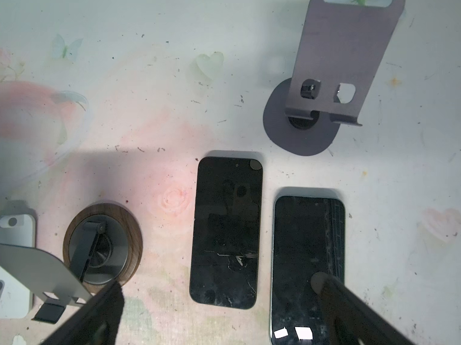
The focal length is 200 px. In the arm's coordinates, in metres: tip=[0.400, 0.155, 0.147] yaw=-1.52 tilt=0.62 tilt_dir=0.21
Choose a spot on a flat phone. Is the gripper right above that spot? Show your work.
Flat phone: at (224, 233)
Where the gripper would land: (230, 239)
Gap right in the image ≈ -0.006 m
Gap up in the image ≈ 0.005 m
Image right, in the arm's axes = (cos(yaw), sin(yaw)) = (cos(-1.52), sin(-1.52)) = (0.051, -0.999)
Image up, in the arm's axes = (-sin(yaw), cos(yaw)) = (0.999, 0.051)
Move = gap right × image right + gap up × image up = -0.006 × (0.051, -0.999) + 0.005 × (0.999, 0.051) = (0.005, 0.006) m
Target = tip + move = (0.400, 0.155) + (0.005, 0.006) = (0.405, 0.161) m
Distance to move = √(0.005² + 0.006²) = 0.008 m
Lined up (within 0.02 m)? 0.008 < 0.02, so yes
